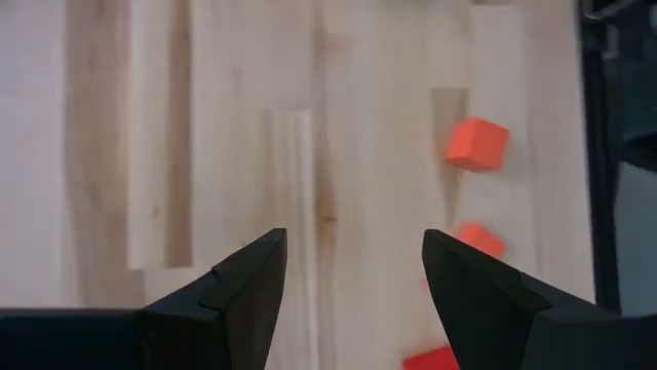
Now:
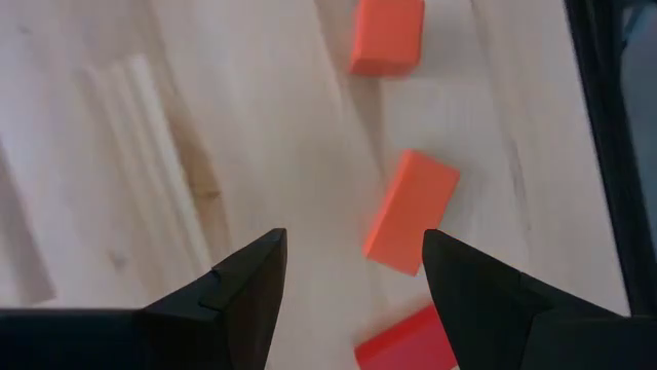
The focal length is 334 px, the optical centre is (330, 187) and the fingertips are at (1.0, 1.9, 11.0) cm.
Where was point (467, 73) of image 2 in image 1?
[521, 181]
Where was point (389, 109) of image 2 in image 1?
[465, 191]
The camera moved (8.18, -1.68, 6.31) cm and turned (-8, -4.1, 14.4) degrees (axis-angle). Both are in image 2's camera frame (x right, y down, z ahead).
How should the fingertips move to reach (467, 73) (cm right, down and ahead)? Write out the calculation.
Match in image 1: (521, 181)
Lens distortion: small
Corrected for the turn = (521, 181) rotated by (8, 4.1, -14.4) degrees = (545, 79)
Shift in x = 545 - 467 = 78 px
Pixels from centre = 545 - 330 = 215 px
Depth = (focal length * move right - pixels from centre * move ahead) / shift = (334 * 8.18 - 215 * 6.31) / 78 = (2732.12 - 1356.65) / 78 = 1375.47 / 78 = 17.6 cm
Right of the camera = (x - centre x) * depth / focal length = (467 - 330) * 17.6 / 334 = 7.2 cm
Down from the camera = (y - centre y) * depth / focal length = (73 - 187) * 17.6 / 334 = -6.0 cm
Offset = (right, down, depth) - fingertips = (7.2, -6.0, 17.6) - (1.0, 1.9, 11.0) = (6.2, -7.9, 6.6) cm
If I closed now, would that point be between the fingertips? no
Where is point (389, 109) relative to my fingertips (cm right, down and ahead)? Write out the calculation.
Match in image 1: (465, 191)
Lens distortion: small
Corrected for the turn = (465, 191) rotated by (8, 4.1, -14.4) degrees = (486, 105)
Shift in x = 486 - 389 = 97 px
Pixels from centre = 486 - 330 = 156 px
Depth = (focal length * move right - pixels from centre * move ahead) / shift = (334 * 8.18 - 156 * 6.31) / 97 = (2732.12 - 984.36) / 97 = 1747.76 / 97 = 18.0 cm
Right of the camera = (x - centre x) * depth / focal length = (389 - 330) * 18.0 / 334 = 3.2 cm
Down from the camera = (y - centre y) * depth / focal length = (109 - 187) * 18.0 / 334 = -4.2 cm
Offset = (right, down, depth) - fingertips = (3.2, -4.2, 18.0) - (1.0, 1.9, 11.0) = (2.2, -6.1, 7.0) cm
If I closed now, would that point be between the fingertips? no
